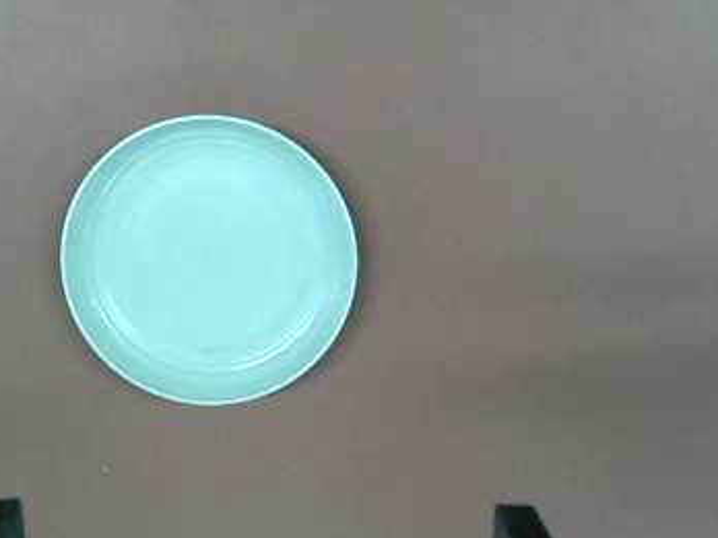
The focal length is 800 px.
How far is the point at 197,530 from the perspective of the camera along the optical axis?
59.7 cm

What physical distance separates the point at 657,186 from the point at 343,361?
9.92 inches

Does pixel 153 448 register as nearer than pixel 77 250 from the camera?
No

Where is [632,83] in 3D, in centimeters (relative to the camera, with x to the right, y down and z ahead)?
(18.6, -12.7, 54.9)

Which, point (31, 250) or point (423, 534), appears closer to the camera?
point (31, 250)

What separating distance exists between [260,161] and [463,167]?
13.9 centimetres

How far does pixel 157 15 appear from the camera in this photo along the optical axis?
52.3 centimetres

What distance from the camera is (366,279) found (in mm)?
566

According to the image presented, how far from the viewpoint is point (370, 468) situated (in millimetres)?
594

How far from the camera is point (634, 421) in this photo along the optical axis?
597 millimetres

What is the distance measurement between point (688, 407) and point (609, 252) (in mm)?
131

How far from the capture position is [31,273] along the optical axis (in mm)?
553

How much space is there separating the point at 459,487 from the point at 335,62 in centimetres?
32.0

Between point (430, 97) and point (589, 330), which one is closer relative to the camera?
point (430, 97)

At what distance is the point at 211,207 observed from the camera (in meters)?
0.545

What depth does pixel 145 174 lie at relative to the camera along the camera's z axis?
53.6 centimetres

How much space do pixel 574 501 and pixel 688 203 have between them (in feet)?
0.766

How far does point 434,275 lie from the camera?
0.568m

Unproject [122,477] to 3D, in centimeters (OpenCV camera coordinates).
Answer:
(-17.4, 15.3, 58.6)

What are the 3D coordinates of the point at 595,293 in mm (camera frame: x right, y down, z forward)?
(167, 17, 577)

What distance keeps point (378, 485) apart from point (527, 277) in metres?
0.187
